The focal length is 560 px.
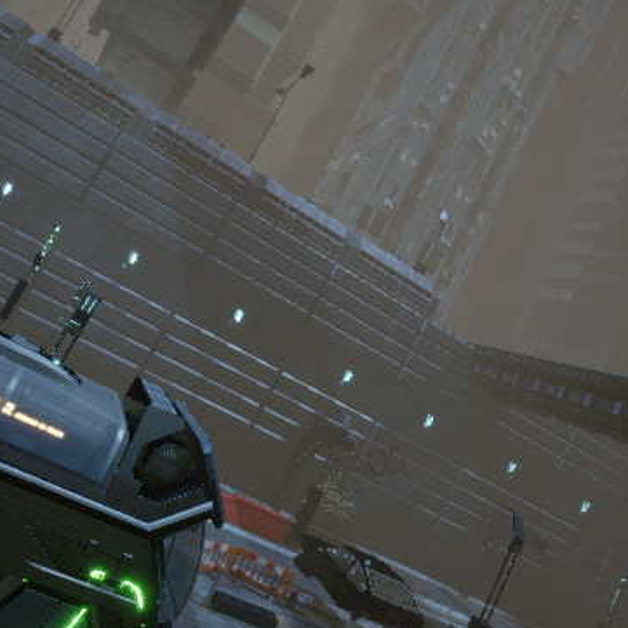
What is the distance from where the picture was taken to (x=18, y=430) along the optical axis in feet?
30.7

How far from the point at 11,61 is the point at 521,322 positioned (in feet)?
183

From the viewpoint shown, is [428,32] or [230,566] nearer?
[230,566]

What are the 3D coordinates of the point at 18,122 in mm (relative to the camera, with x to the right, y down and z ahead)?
(-12496, -8083, 21433)

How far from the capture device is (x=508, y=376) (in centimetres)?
2933

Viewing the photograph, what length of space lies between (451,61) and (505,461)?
31781mm

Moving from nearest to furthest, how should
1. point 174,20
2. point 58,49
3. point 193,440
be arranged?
point 193,440
point 58,49
point 174,20

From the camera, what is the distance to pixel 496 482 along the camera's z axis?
33.6m

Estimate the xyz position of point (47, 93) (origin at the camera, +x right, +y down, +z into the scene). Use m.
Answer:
(-11.40, -9.47, 21.77)

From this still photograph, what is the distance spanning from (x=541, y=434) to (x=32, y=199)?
97.9 feet

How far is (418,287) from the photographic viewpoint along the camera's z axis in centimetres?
3072

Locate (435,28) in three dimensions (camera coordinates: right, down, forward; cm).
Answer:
(1050, -2528, 4848)

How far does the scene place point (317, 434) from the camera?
88.7 ft

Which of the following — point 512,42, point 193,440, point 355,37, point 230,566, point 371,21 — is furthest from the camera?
point 355,37

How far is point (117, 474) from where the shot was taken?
25.8 ft

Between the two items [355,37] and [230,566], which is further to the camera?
[355,37]

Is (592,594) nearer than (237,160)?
No

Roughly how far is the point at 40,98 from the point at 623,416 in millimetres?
26970

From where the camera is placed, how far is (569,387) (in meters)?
26.4

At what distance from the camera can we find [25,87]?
21.4 meters

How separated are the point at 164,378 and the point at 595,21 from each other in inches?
2100

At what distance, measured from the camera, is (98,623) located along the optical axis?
8235 millimetres

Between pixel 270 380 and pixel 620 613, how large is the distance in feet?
88.7
